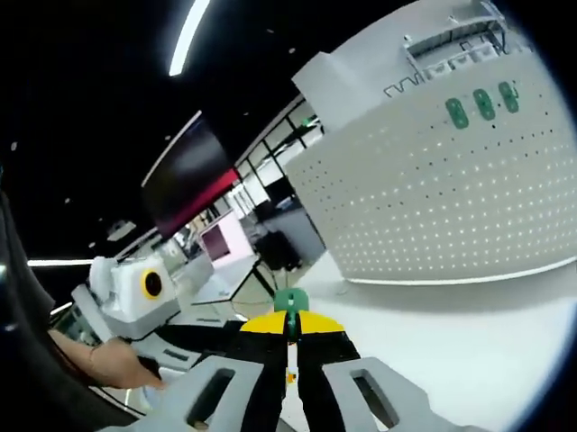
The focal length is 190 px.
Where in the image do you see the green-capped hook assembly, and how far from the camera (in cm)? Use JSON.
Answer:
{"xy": [290, 306], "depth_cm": 12.2}

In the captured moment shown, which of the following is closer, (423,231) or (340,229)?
(423,231)

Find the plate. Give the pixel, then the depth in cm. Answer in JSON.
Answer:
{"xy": [434, 198], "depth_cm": 25.1}

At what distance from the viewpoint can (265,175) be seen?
5350mm

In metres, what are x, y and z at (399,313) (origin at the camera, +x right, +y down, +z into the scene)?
(0.224, 0.189, 0.319)

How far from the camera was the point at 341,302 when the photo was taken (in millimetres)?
463

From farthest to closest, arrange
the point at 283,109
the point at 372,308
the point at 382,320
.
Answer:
the point at 283,109, the point at 372,308, the point at 382,320

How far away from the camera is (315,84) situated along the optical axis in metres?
2.293

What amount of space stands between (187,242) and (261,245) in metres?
2.667

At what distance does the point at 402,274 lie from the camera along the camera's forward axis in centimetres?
37.7

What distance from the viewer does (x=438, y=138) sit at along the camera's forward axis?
19.8 centimetres

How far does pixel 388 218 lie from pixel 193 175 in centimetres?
70.2

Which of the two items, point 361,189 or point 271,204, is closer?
point 361,189

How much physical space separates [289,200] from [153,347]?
10.343 ft

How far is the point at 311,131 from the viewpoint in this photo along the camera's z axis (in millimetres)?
3670

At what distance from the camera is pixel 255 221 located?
10.897 ft

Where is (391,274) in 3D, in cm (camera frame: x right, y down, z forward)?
(23.7, 12.2, 40.0)

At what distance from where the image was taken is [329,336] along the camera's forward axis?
0.248 ft

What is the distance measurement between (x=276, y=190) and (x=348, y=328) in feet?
9.657
